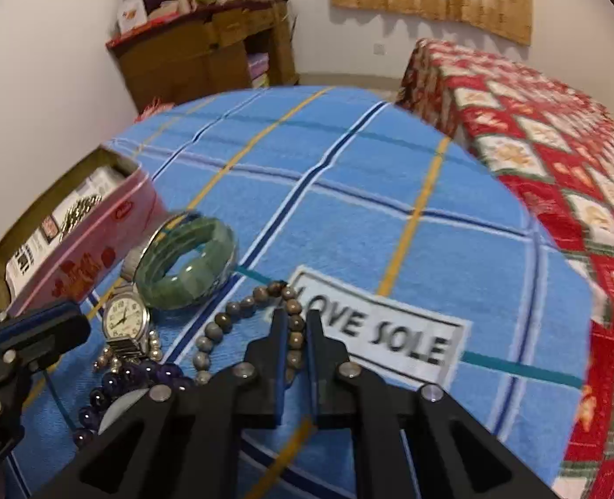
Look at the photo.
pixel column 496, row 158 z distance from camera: 23.4 centimeters
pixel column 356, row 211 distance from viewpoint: 16.4 centimeters
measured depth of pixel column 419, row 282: 12.7 centimeters
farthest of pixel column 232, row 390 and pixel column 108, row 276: Pixel column 108, row 276
